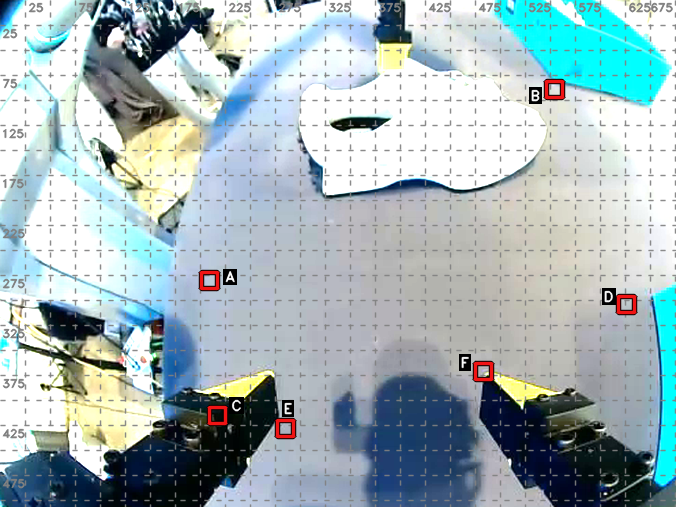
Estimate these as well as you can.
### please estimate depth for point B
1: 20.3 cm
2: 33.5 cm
2

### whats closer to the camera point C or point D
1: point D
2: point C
2

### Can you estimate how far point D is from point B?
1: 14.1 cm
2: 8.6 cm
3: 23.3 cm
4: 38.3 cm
4

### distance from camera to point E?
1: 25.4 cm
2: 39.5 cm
1

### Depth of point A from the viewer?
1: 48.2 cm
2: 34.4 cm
2

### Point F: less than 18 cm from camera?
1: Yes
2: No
2

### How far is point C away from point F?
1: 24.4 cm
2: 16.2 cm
1

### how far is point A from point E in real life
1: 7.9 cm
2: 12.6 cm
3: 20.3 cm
3

